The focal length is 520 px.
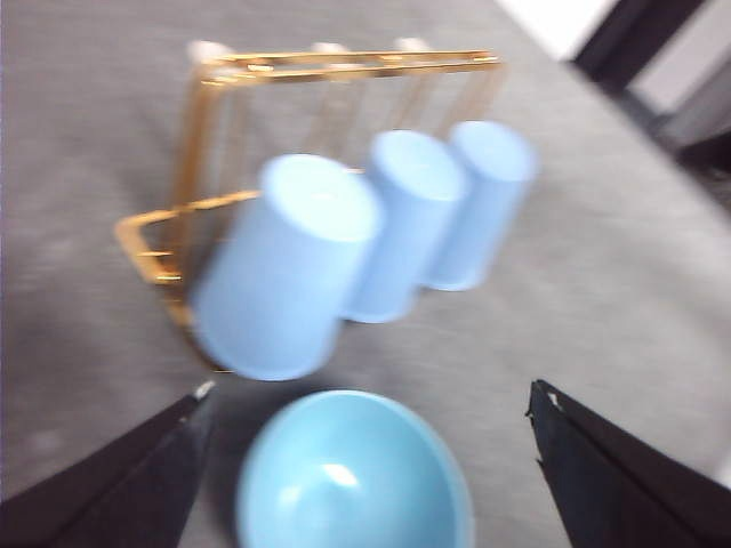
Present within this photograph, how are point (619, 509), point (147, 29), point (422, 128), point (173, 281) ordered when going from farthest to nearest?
point (422, 128), point (147, 29), point (173, 281), point (619, 509)

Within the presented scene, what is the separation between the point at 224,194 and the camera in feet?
1.392

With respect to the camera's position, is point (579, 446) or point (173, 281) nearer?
point (579, 446)

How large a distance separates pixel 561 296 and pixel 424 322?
0.180 m

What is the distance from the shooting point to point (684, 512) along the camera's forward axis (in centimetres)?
7.1

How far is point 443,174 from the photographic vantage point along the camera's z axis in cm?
29.9

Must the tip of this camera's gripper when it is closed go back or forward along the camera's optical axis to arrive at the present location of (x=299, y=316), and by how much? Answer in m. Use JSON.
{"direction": "forward", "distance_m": 0.142}

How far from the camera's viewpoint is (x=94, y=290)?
1.091 ft

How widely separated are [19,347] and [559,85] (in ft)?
2.758

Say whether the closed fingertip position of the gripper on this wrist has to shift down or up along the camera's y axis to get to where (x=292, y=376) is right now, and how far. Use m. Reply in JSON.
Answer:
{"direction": "down", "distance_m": 0.029}

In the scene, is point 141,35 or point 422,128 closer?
point 141,35

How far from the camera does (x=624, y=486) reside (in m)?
0.083

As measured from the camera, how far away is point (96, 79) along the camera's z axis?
43.8 cm

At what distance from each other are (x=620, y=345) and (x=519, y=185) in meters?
0.268

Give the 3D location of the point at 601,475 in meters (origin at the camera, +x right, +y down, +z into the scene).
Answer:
(0.039, 0.034, 0.089)

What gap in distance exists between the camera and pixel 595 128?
0.818 m

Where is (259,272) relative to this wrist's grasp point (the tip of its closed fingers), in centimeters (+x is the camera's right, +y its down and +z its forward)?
(-5.6, -3.1, 12.7)

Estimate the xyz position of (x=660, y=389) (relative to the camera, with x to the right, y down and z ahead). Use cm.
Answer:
(27.9, 11.2, 50.8)

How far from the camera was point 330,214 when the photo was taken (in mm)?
240

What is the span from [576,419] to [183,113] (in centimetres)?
44.7

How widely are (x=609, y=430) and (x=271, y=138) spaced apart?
44.4cm

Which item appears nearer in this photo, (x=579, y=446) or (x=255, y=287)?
(x=579, y=446)

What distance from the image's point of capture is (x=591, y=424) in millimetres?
98

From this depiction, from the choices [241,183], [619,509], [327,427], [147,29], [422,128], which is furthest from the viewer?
[422,128]

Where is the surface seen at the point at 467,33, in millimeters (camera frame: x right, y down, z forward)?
(148, -383, 828)

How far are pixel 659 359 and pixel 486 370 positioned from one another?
22.7cm

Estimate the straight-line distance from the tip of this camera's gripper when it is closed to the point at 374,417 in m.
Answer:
0.191
